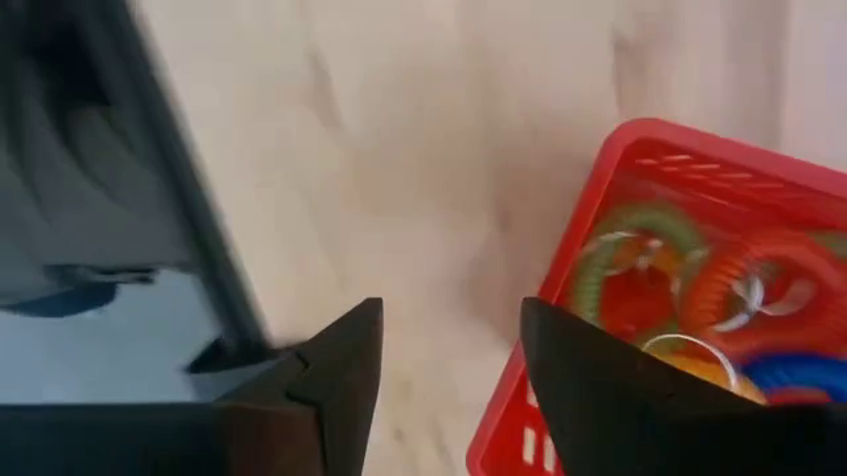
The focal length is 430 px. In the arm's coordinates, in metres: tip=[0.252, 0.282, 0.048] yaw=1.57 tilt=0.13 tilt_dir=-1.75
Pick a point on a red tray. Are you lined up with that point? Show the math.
Red tray: at (745, 187)
Where the gripper would land: (467, 240)
Error right in the picture: about 0.090 m
Error up in the picture: about 0.024 m
Picture right, in the arm's axes = (cos(yaw), sin(yaw)) = (cos(1.57), sin(1.57)) = (0.001, 1.000)
Picture up, in the arm's axes = (-sin(yaw), cos(yaw)) = (-1.000, 0.001)
Move = error right * picture right + error up * picture up = 0.090 * (0.001, 1.000) + 0.024 * (-1.000, 0.001) = (-0.024, 0.090) m
Goal = tip + move = (0.252, 0.282) + (-0.024, 0.090) = (0.228, 0.372) m
Distance to move = sqrt((-0.024)^2 + 0.090^2) = 0.093 m
Lined up (within 0.02 m)? 0.093 >= 0.02, so no
